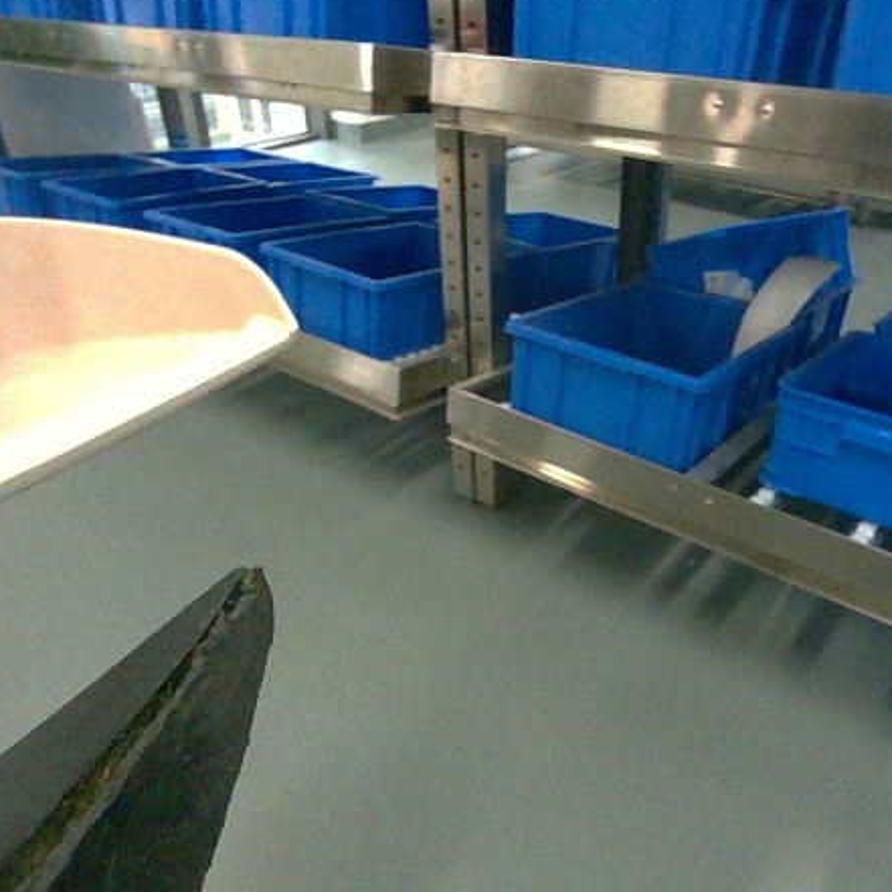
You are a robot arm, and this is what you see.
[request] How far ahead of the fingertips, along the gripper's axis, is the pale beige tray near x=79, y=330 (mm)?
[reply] 203 mm.
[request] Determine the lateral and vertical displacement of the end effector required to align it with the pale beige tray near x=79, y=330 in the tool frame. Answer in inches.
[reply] Left by 7.0 in, down by 2.1 in.
